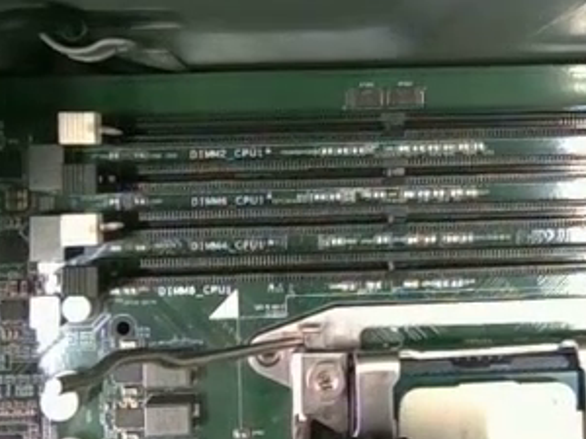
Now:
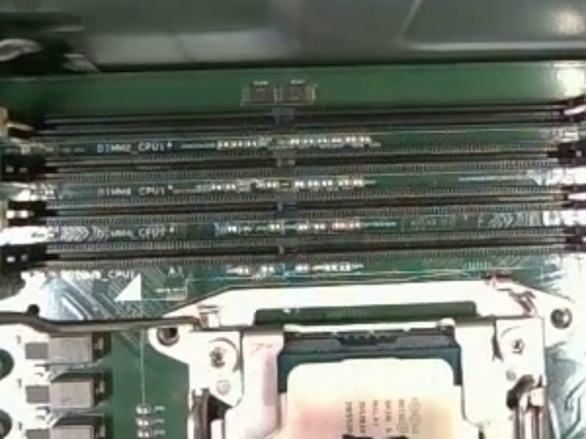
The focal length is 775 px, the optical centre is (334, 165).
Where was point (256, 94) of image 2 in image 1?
[361, 97]
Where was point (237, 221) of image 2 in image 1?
[341, 234]
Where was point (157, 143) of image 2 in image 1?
[255, 149]
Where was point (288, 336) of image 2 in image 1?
[402, 361]
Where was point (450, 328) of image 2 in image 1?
[571, 350]
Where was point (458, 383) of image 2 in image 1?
[580, 408]
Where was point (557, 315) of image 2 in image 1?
out of view
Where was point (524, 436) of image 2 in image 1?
out of view
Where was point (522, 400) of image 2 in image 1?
out of view
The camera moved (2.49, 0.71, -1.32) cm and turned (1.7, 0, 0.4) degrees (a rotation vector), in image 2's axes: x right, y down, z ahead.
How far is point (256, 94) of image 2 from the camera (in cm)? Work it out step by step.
In image 1: (361, 97)
Lens distortion: small
Without the rotation = (361, 97) rotated by (-1.7, 0, -0.4) degrees = (361, 120)
Shift in x = 361 - 256 = 105 px
Pixels from centre = 361 - 334 = 27 px
Depth = (focal length × move right - pixels from centre × move ahead) / shift = (775 × 2.49 - 27 × (-1.32)) / 105 = (1929.75 - (-35.64)) / 105 = 1965.39 / 105 = 18.7 cm
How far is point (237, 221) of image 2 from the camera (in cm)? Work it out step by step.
In image 1: (341, 234)
Lens distortion: small
Without the rotation = (341, 234) rotated by (-1.7, 0, -0.4) degrees = (342, 257)
Shift in x = 342 - 237 = 105 px
Pixels from centre = 342 - 334 = 8 px
Depth = (focal length × move right - pixels from centre × move ahead) / shift = (775 × 2.49 - 8 × (-1.32)) / 105 = (1929.75 - (-10.56)) / 105 = 1940.31 / 105 = 18.5 cm
